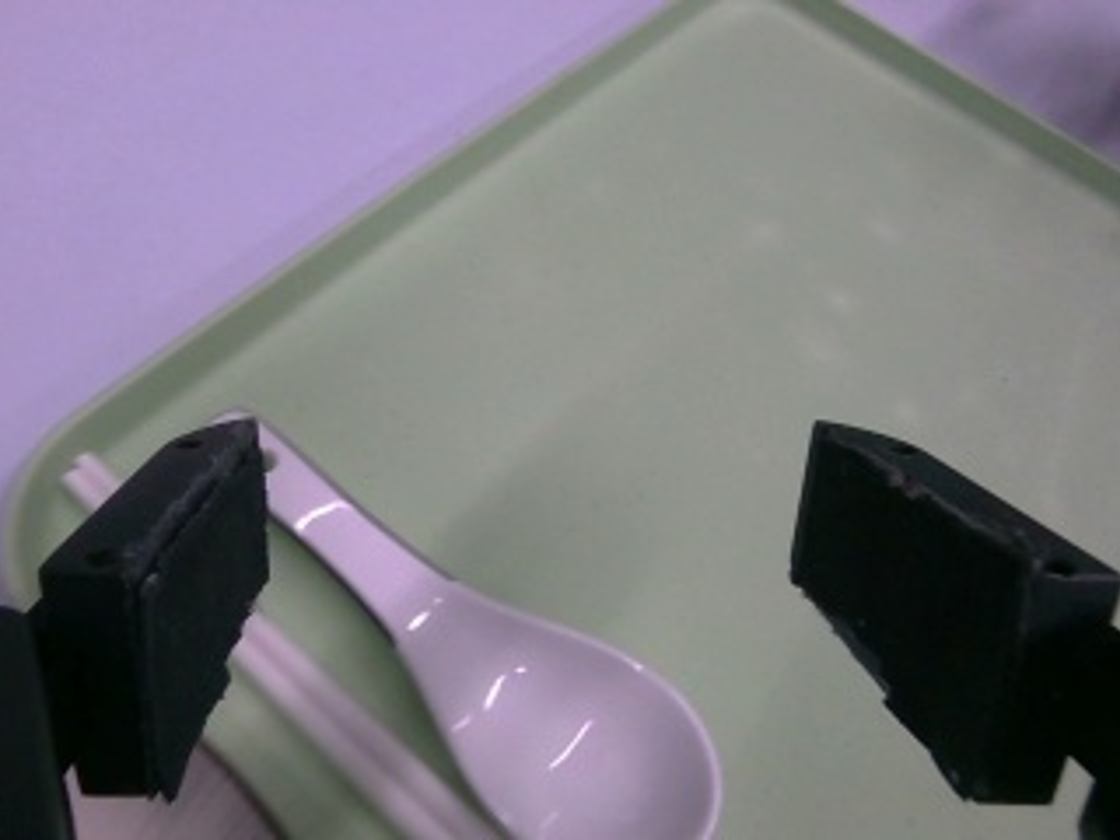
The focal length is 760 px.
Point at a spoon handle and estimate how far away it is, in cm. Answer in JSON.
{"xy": [386, 572], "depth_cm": 17.0}
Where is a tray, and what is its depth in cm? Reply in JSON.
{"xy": [768, 236], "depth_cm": 26.0}
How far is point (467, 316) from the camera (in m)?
0.217
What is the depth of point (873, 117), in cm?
30.9
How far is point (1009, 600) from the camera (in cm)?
6.7
